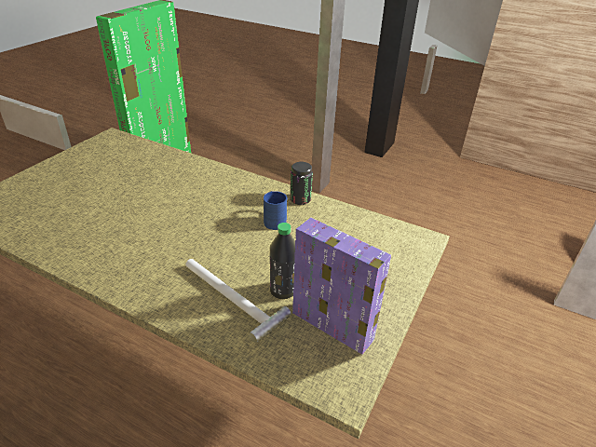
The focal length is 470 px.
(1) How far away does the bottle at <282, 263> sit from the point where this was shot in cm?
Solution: Roughly 108 centimetres.
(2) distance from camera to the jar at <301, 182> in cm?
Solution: The camera is 143 centimetres from the jar at <301, 182>.
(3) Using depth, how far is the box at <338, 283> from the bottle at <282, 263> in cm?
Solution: I'd say 17 centimetres.
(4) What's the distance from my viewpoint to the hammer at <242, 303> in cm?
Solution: I'd estimate 111 centimetres.
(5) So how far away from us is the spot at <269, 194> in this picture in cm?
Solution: The depth is 137 centimetres.
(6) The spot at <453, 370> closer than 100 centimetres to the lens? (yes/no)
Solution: No.
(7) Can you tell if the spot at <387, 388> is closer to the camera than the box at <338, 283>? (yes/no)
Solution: No.
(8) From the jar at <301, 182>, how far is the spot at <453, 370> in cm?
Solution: I'd say 104 centimetres.
